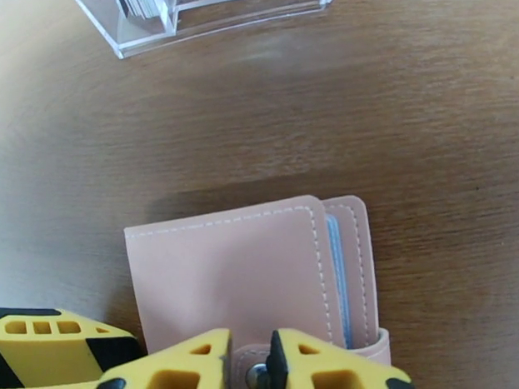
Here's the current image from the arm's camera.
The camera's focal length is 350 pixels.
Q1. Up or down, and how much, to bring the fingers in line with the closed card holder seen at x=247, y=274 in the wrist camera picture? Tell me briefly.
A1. Around 0.015 m up, I think.

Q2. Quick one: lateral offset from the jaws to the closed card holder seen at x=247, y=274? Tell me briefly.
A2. I'd say 0.008 m left.

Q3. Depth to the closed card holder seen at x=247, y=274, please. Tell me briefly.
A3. Its depth is about 0.091 m.

